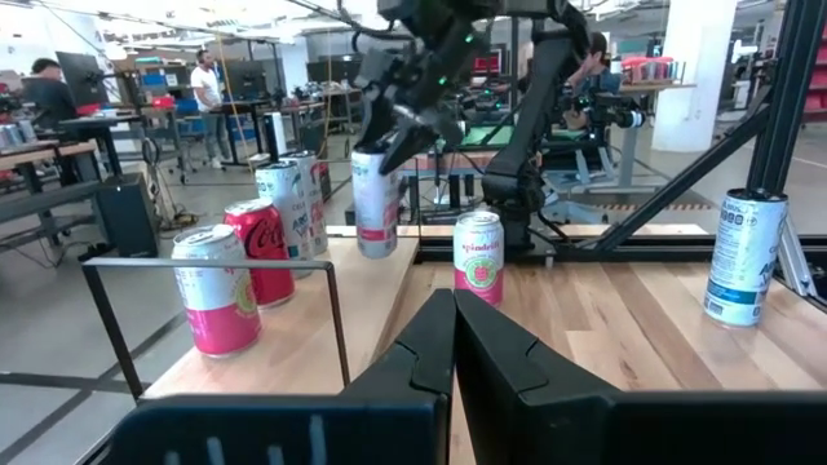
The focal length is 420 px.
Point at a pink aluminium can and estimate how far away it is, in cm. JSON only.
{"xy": [478, 230], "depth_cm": 52.4}
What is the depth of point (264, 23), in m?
4.324
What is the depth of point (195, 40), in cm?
446.3
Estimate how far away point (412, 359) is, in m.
0.067
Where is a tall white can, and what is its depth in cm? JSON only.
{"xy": [753, 211], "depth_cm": 44.5}
